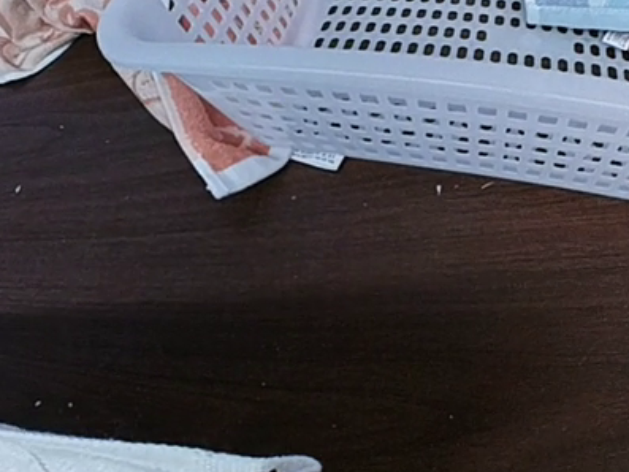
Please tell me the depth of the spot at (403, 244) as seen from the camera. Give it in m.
roughly 0.243m

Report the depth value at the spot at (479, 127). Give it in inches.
roughly 7.4in

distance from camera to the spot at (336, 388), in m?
roughly 0.219m

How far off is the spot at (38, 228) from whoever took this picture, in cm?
roughly 29.8cm

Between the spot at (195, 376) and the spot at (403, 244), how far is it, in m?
roughly 0.111m

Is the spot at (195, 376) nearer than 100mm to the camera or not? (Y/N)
N

